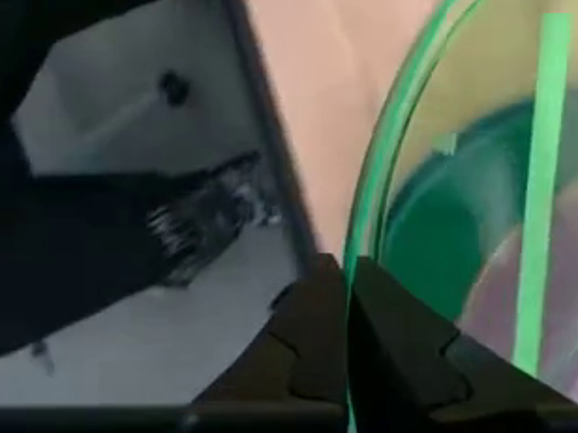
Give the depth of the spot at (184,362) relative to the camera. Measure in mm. 1254 millimetres
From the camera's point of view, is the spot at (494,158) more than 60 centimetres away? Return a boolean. false
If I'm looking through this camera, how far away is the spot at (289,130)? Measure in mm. 367 millimetres
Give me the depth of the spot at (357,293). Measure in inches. 3.5 inches
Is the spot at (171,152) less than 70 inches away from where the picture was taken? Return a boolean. true
